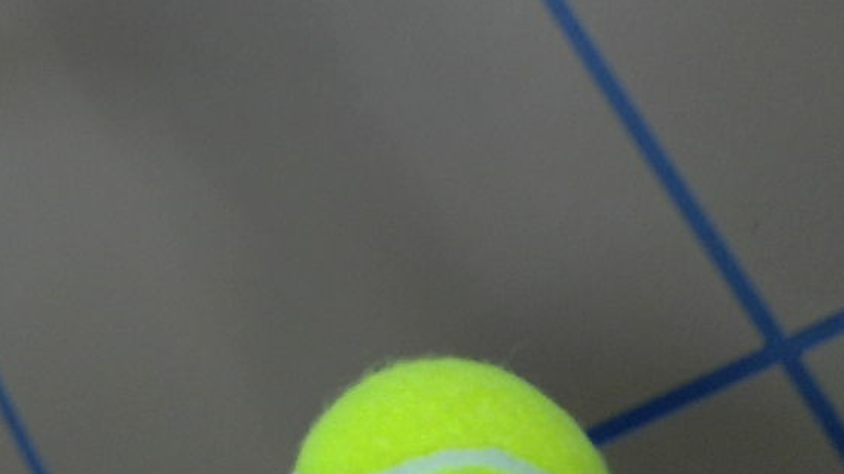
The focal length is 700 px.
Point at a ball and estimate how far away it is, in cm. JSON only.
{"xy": [447, 429], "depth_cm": 13.0}
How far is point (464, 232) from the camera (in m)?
0.355
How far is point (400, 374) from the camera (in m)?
0.147
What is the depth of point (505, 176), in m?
0.353
